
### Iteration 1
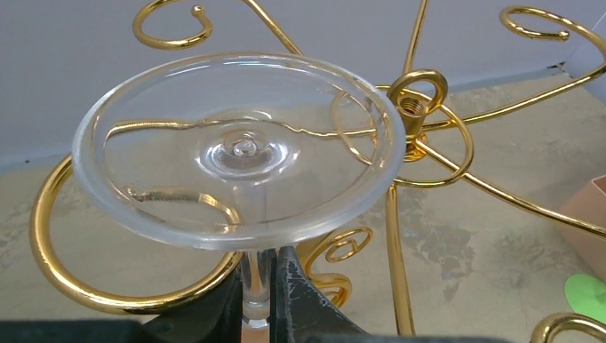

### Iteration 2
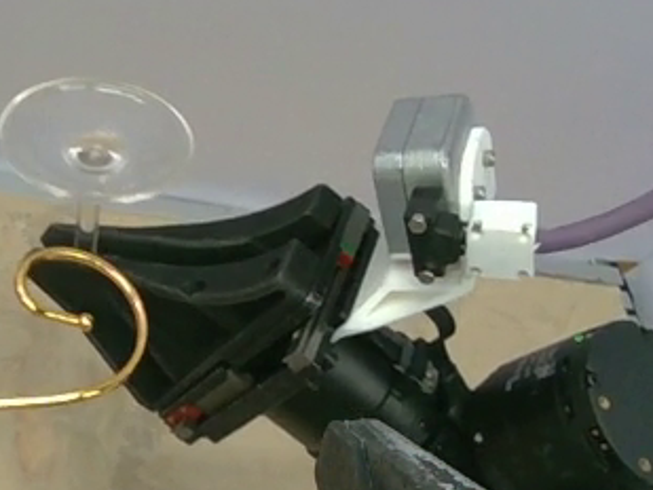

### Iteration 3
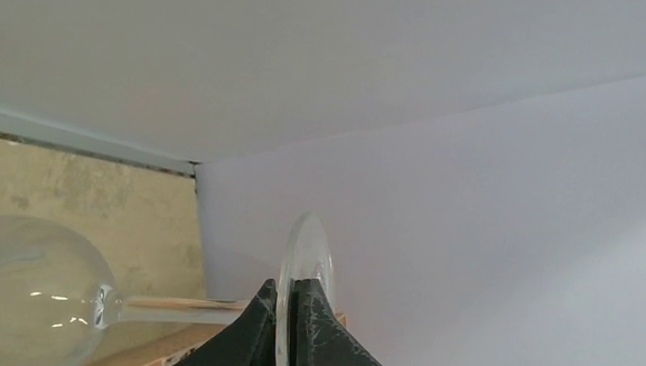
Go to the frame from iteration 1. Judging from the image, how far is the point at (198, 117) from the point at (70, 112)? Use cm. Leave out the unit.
43.9
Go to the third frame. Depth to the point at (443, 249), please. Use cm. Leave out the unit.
86.4
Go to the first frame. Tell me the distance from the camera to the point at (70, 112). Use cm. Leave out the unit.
48.7
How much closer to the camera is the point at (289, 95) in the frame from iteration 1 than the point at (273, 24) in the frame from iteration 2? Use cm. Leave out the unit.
50.1
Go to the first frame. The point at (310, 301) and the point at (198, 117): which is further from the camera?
point at (198, 117)
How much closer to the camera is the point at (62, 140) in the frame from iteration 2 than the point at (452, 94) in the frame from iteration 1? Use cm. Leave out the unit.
41.9
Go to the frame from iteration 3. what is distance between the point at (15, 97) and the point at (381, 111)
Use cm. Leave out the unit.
51.0
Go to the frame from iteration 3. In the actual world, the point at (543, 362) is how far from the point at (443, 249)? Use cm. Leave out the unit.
24.9
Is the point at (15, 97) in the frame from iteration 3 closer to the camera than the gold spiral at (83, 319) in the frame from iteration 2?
No
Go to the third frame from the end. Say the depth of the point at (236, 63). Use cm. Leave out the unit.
15.6
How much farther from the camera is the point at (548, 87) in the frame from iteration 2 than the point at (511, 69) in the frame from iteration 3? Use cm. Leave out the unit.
10.3
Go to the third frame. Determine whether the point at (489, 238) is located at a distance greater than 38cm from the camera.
Yes
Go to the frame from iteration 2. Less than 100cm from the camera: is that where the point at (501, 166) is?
Yes
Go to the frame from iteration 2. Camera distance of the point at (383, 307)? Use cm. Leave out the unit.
30.3
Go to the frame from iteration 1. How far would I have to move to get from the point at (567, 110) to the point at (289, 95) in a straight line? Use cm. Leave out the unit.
80.5
